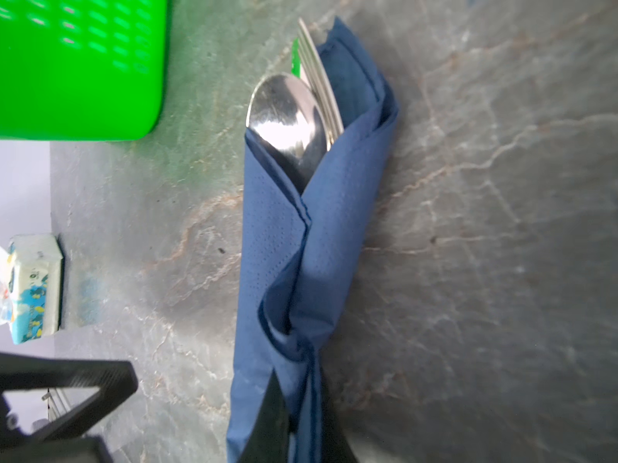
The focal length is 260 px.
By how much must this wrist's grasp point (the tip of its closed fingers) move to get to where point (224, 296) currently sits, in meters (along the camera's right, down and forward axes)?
(-0.042, -0.013, 0.052)

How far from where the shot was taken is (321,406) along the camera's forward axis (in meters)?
0.071

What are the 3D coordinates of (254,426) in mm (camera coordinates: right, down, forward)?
(-14, 46, 66)

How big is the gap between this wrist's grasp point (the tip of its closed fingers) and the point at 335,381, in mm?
21

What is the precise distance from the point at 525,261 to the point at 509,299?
1.0 centimetres

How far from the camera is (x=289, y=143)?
3.68 inches

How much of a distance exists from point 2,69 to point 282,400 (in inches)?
6.86

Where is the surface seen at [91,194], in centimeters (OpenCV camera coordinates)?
(-26.4, -4.3, 30.1)

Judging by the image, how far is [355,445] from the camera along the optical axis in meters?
0.102

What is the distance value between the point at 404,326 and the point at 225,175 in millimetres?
113

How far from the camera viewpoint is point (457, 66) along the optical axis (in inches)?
3.05

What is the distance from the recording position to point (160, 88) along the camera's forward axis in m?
0.176

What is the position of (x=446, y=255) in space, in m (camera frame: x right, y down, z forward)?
(0.041, 0.007, 0.081)

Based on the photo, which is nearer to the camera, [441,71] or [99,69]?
[441,71]

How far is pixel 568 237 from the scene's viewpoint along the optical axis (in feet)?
0.217

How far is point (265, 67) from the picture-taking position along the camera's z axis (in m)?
0.123

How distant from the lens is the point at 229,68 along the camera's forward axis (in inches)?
5.44

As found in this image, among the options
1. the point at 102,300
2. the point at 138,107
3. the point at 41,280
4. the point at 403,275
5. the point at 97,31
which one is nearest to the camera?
the point at 403,275

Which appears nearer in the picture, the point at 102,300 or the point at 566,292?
the point at 566,292

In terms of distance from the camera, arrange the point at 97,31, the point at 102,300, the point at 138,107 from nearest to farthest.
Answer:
the point at 97,31, the point at 138,107, the point at 102,300

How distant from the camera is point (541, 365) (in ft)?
0.230

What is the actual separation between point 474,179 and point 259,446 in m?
0.086

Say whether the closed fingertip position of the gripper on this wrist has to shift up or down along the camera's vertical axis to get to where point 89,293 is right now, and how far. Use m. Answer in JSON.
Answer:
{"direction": "down", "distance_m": 0.026}

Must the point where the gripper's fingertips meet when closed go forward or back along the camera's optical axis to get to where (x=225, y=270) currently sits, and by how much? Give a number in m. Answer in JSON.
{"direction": "forward", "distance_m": 0.051}

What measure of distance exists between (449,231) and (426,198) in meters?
0.011

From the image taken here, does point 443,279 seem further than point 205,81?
No
